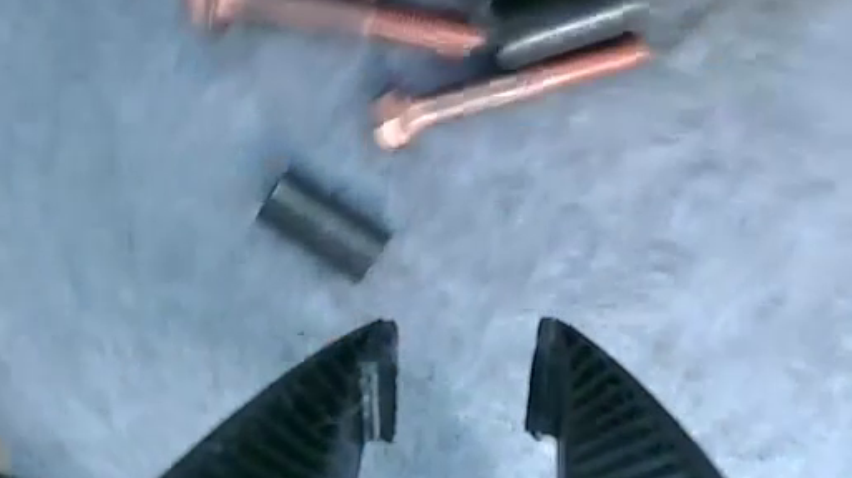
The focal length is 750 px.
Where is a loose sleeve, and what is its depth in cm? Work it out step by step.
Position in the image: (319, 221)
Opposite edges: (270, 186), (378, 256)
Span in pixels = √((378 − 270)² + (256 − 186)²) = 129 px
True span ≈ 3.4 cm
Depth = focal length × true span / span in pixels = 750 × 3.4 / 129 = 19.8 cm
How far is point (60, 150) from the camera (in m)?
0.211
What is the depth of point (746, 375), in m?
0.231
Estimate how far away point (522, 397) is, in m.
0.236
